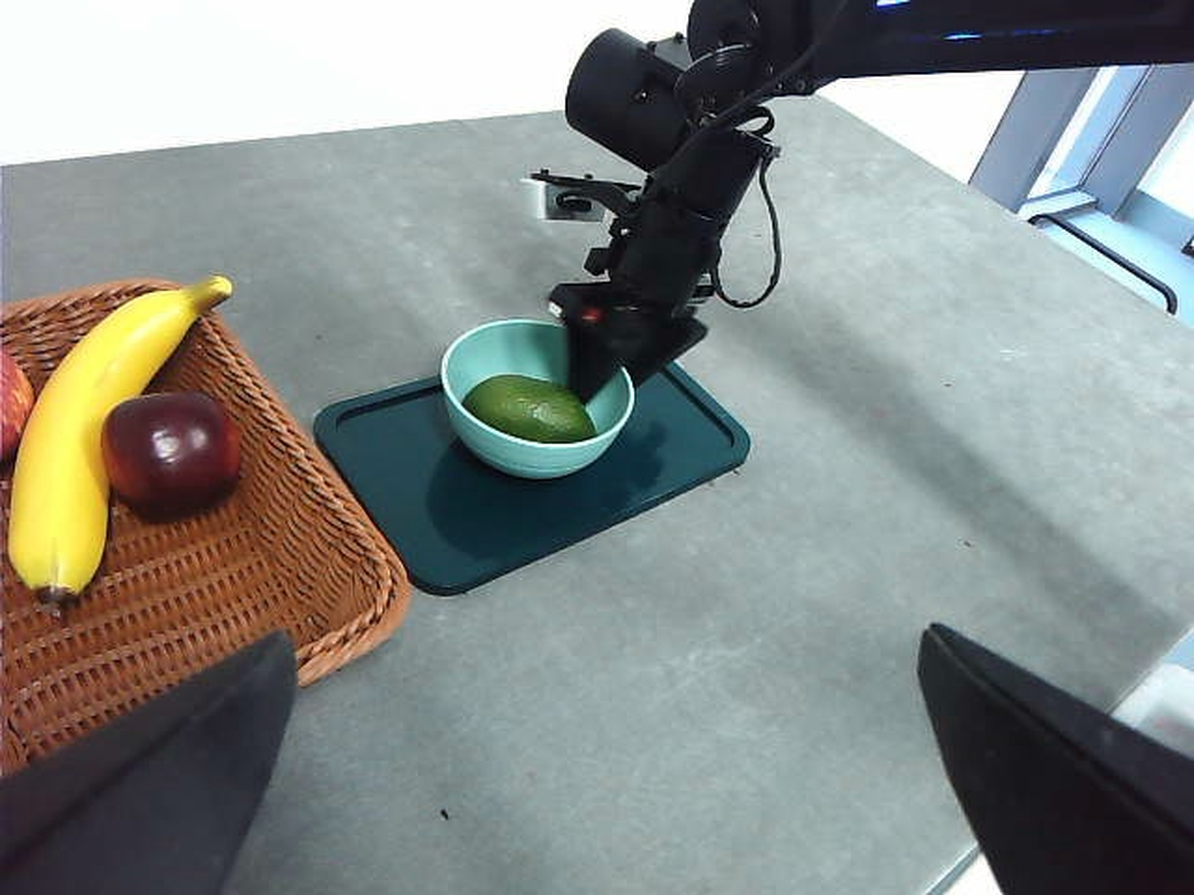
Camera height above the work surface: 39 centimeters
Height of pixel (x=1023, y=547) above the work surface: 0 centimeters
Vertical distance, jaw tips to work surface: 29 centimeters
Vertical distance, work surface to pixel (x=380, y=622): 6 centimeters
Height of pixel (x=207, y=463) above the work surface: 5 centimeters
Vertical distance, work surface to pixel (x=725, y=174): 19 centimeters
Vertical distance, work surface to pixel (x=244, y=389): 6 centimeters
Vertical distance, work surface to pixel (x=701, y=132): 22 centimeters
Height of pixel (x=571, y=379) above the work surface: 4 centimeters
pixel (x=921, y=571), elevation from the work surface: 0 centimeters
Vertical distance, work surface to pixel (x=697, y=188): 18 centimeters
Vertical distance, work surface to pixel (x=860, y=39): 28 centimeters
